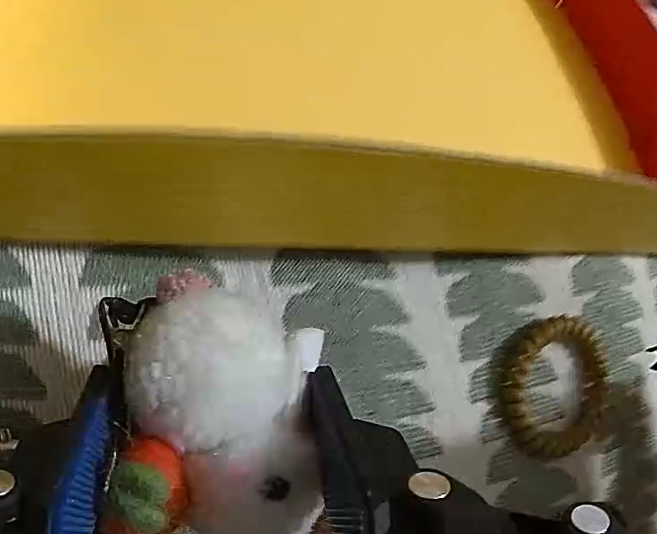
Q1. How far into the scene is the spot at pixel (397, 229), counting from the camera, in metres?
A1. I'd say 0.177 metres.

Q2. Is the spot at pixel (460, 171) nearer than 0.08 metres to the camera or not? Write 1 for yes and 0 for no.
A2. 0

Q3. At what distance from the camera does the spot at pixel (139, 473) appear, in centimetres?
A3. Somewhere near 9.2 centimetres.

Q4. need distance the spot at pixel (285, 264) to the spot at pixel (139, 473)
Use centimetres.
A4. I'd say 10.8 centimetres.

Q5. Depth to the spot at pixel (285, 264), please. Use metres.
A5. 0.191 metres from the camera.

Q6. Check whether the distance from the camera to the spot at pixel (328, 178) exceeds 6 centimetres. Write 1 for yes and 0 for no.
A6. 1

